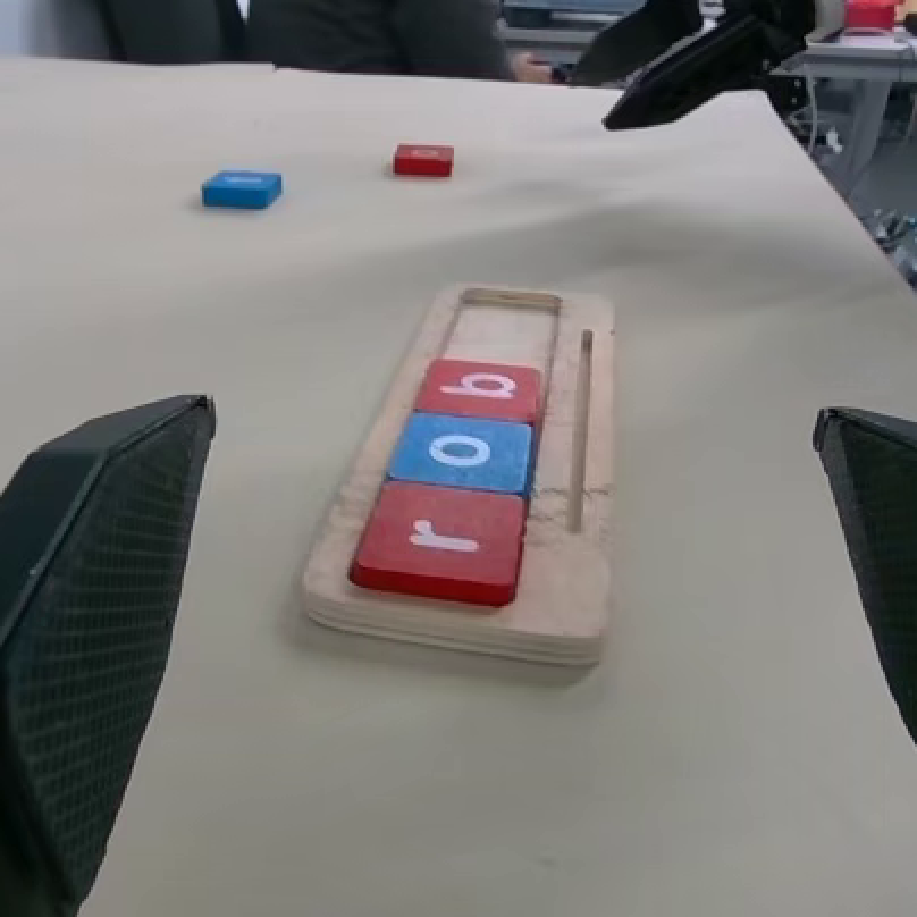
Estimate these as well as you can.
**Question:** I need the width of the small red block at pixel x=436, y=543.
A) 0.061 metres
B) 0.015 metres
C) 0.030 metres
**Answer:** C) 0.030 metres

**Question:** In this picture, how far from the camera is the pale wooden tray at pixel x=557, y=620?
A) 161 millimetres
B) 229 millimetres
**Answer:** A) 161 millimetres

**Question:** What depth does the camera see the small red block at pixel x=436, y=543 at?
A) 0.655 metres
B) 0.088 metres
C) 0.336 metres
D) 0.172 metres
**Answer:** D) 0.172 metres

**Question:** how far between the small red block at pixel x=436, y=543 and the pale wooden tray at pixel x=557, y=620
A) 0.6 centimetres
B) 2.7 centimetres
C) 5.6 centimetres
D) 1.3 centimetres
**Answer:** B) 2.7 centimetres

